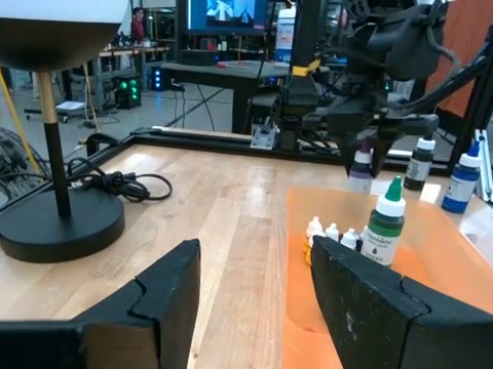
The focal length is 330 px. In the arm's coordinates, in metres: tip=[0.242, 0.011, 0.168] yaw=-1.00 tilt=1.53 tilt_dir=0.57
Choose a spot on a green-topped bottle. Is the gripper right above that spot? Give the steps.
Green-topped bottle: at (385, 222)
Where the gripper would land: below the image
Offset right in the image ≈ 0.151 m
Offset up in the image ≈ 0.186 m
Image right, in the arm's axes = (cos(yaw), sin(yaw)) = (cos(-1.00), sin(-1.00)) = (0.540, -0.841)
Image up, in the arm's axes = (-sin(yaw), cos(yaw)) = (0.841, 0.540)
Move = offset right × image right + offset up × image up = 0.151 × (0.540, -0.841) + 0.186 × (0.841, 0.540) = (0.238, -0.027) m
Target = tip + move = (0.242, 0.011) + (0.238, -0.027) = (0.480, -0.016) m
Distance to move = √(0.238² + (-0.027)²) = 0.240 m
Lined up (within 0.02 m)? 0.240 ≥ 0.02, so no
